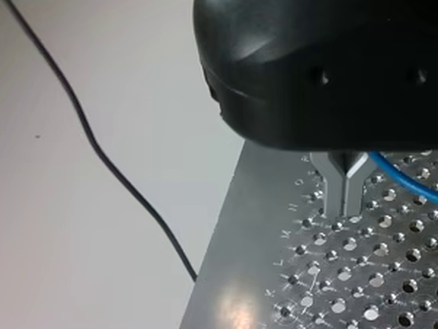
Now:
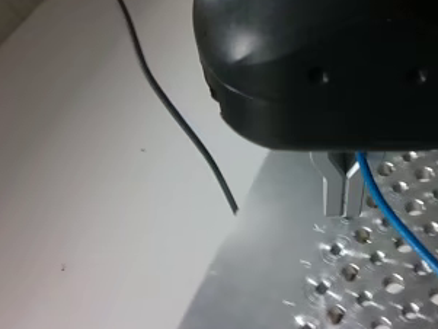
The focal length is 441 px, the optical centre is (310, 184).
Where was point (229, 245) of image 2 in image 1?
[192, 310]
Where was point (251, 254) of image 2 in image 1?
[212, 317]
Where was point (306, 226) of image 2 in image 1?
[257, 291]
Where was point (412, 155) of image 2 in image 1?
[339, 226]
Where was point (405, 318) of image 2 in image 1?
out of view
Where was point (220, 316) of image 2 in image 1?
out of view
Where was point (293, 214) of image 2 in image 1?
[245, 280]
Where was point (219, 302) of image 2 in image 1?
out of view
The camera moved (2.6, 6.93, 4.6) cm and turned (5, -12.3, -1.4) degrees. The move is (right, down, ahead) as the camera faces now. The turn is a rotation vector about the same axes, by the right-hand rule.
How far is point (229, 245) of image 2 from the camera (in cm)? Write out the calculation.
Match in image 1: (192, 310)
Lens distortion: small
Without the rotation = (192, 310) rotated by (-5, 12.3, 1.4) degrees = (284, 346)
Shift in y = 346 − 245 = 101 px
Pixels from centre = 346 − 184 = 162 px
Depth = (focal length × move down − pixels from centre × move ahead) ÷ shift = (441 × 6.93 − 162 × 4.6) ÷ 101 = (3056.13 − 745.2) ÷ 101 = 2310.93 ÷ 101 = 22.9 cm
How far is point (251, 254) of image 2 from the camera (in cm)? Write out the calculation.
Match in image 1: (212, 317)
Lens distortion: small
Without the rotation = (212, 317) rotated by (-5, 12.3, 1.4) degrees = (303, 355)
Shift in y = 355 − 254 = 101 px
Pixels from centre = 355 − 184 = 171 px
Depth = (focal length × move down − pixels from centre × move ahead) ÷ shift = (441 × 6.93 − 171 × 4.6) ÷ 101 = (3056.13 − 786.6) ÷ 101 = 2269.53 ÷ 101 = 22.5 cm
